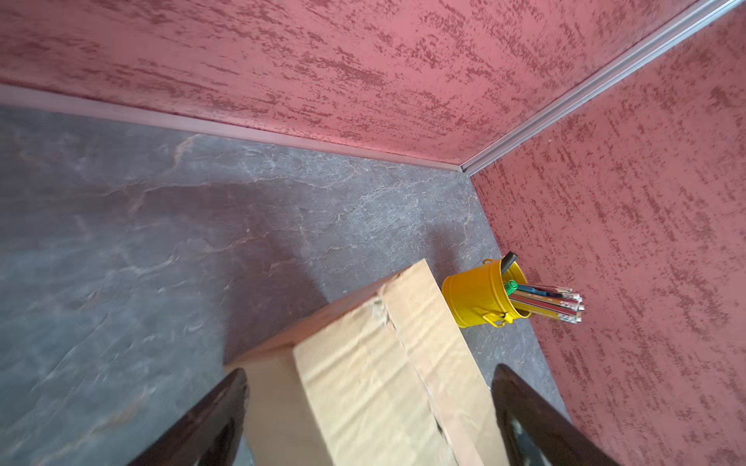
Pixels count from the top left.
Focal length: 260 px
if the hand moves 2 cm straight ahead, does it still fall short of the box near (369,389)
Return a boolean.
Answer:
true
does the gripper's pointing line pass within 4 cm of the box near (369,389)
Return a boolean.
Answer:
false
